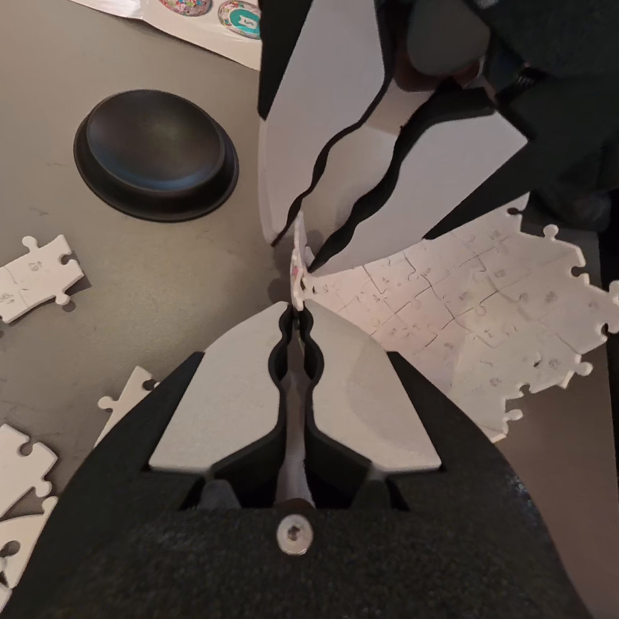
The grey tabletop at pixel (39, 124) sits 170 mm from the camera.
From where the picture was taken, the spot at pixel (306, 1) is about 80 mm away.
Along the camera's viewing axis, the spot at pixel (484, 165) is 94 mm out.
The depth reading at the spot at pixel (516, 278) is 159 mm.
